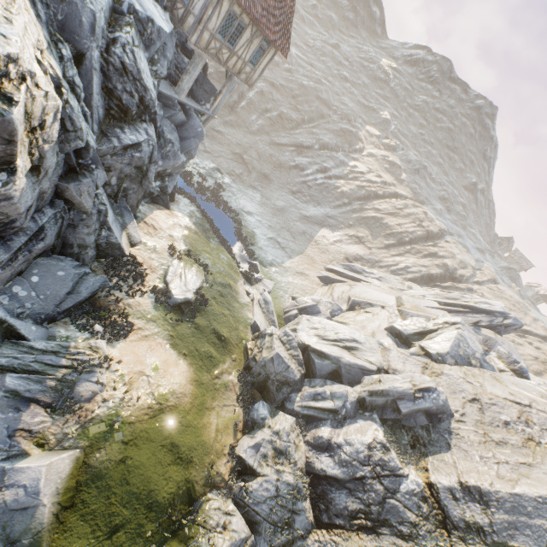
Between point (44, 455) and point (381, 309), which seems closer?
point (44, 455)

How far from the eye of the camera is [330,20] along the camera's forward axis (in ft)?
252

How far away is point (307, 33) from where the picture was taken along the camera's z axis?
217ft

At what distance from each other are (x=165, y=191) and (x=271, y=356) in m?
12.6

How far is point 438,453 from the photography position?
12148 millimetres

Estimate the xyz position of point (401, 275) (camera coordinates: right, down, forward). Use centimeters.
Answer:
(1628, 27, 3484)

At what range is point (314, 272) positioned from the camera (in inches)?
1151

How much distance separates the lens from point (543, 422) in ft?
43.0

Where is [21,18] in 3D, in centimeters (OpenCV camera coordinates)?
(-412, -418, 448)

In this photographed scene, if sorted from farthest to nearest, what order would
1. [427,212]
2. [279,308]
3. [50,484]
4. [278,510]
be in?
1. [427,212]
2. [279,308]
3. [278,510]
4. [50,484]

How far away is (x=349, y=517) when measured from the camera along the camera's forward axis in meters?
10.7

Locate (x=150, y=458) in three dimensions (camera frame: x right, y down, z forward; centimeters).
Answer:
(-380, 573, 847)

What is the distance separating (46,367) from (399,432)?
47.9ft

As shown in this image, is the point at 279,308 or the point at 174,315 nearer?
the point at 174,315

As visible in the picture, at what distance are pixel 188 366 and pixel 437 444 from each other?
39.2 feet

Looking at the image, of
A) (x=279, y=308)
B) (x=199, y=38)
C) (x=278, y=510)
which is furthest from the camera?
(x=279, y=308)

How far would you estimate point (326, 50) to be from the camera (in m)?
64.6

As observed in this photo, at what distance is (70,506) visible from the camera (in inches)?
265

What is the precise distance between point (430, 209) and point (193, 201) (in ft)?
159

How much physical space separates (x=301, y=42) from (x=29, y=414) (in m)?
78.9

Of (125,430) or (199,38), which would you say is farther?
(199,38)

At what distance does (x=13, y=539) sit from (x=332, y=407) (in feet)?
38.8

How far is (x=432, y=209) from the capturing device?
178 ft
